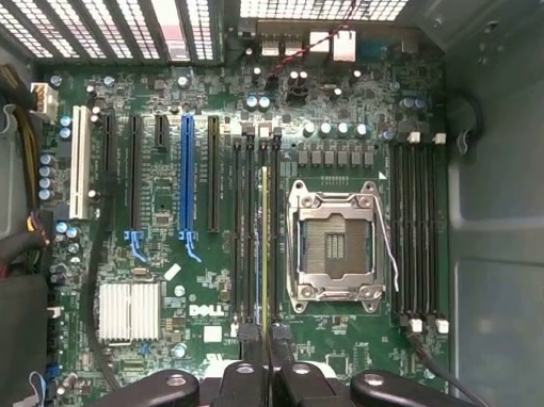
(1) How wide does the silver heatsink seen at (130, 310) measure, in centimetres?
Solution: 4.5 centimetres
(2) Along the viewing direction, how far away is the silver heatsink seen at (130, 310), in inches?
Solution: 12.5 inches
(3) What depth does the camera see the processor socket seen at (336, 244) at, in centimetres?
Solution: 32.7 centimetres
